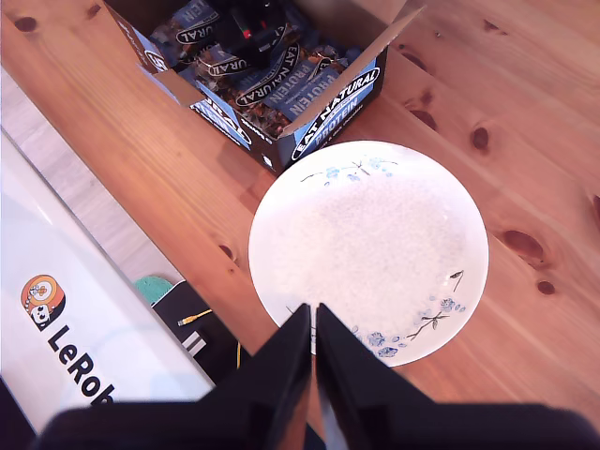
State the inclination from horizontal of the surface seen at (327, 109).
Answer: approx. 80 degrees
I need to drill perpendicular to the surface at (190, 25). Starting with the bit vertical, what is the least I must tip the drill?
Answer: approx. 2 degrees
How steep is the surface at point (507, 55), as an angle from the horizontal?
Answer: approx. 0 degrees
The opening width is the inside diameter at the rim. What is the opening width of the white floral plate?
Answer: approx. 0.18 m
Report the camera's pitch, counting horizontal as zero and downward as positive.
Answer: approx. 69 degrees
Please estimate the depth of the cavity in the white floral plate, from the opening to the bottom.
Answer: approx. 0.03 m
